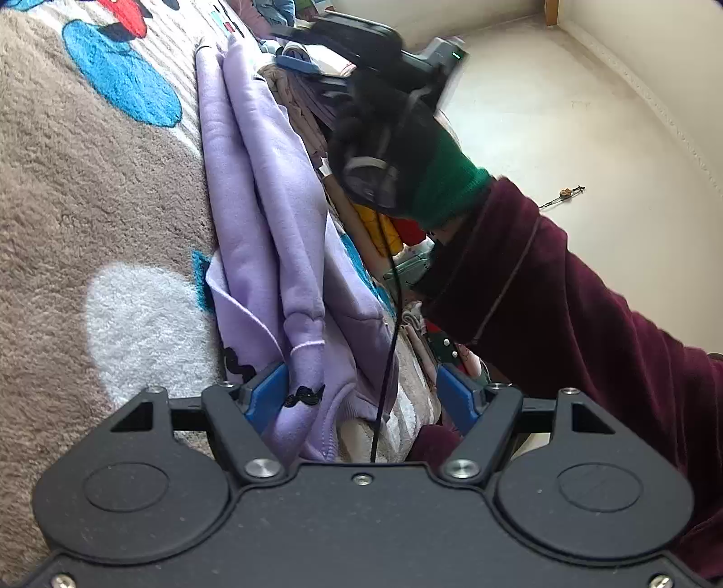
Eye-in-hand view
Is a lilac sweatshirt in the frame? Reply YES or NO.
YES.

